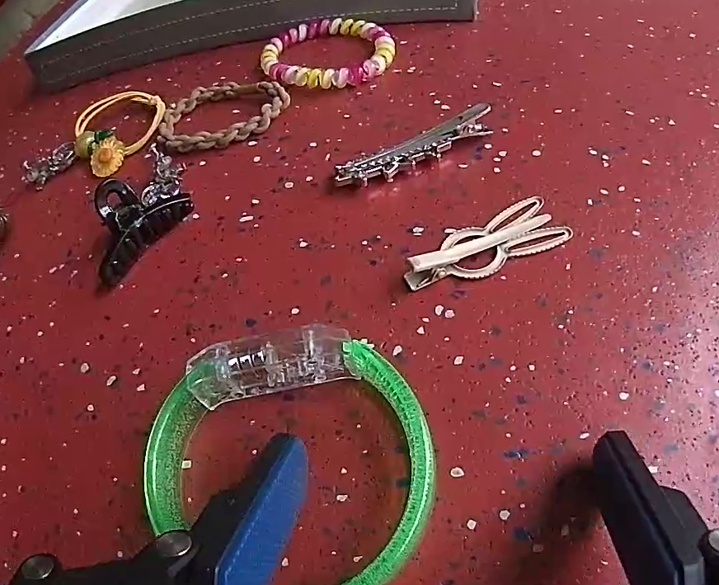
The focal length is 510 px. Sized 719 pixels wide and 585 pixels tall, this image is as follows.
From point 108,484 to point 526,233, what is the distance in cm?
15.3

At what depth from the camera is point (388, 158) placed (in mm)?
180

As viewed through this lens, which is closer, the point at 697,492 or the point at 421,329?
the point at 697,492

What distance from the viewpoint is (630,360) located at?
12.8 cm

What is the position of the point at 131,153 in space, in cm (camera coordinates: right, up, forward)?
(-11.0, 6.5, 21.8)

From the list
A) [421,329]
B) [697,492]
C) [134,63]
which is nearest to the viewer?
[697,492]

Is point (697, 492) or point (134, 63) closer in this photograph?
point (697, 492)

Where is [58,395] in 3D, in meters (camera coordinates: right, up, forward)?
(-0.106, -0.034, 0.151)

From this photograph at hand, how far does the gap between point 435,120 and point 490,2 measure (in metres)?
0.129

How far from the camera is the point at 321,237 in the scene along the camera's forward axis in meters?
0.170

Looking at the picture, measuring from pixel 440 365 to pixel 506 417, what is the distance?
0.076 ft

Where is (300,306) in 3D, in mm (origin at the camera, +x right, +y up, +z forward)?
(-18, -4, 155)

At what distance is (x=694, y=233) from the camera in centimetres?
14.9

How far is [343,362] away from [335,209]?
64mm

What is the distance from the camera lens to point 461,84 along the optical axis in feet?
0.693

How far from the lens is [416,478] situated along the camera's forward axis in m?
0.113

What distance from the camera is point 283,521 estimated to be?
3.93 inches

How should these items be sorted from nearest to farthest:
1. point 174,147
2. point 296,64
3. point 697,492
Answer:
point 697,492
point 174,147
point 296,64

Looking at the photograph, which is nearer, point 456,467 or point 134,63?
point 456,467

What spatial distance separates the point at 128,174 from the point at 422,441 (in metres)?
0.177

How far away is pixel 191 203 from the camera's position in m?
0.182

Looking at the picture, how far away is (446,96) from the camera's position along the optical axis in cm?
20.7
